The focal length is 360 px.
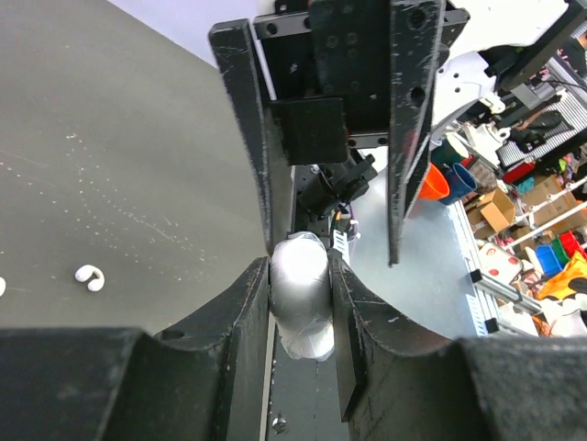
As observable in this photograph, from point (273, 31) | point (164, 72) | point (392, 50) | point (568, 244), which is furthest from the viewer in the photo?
point (568, 244)

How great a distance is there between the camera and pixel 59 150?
1.372ft

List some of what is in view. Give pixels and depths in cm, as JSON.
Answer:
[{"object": "small oval plastic charging case", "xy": [304, 308], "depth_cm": 12.9}]

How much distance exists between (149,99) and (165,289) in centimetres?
31.3

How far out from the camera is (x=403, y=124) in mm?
167

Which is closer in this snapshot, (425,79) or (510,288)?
(425,79)

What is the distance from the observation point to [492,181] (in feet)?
4.952

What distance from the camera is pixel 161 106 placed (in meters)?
0.558

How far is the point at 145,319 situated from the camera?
374 millimetres

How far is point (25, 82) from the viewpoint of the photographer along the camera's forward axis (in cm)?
44.0

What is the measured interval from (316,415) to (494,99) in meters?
1.330

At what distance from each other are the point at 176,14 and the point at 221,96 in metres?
0.194

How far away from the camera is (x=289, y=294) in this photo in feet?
0.420

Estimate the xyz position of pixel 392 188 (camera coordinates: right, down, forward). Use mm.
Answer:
(46, -16, 174)

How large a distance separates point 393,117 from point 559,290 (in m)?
3.106

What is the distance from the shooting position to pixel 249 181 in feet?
1.912

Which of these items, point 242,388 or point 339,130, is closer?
point 242,388

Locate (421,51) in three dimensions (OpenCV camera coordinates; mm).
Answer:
(53, -73, 154)
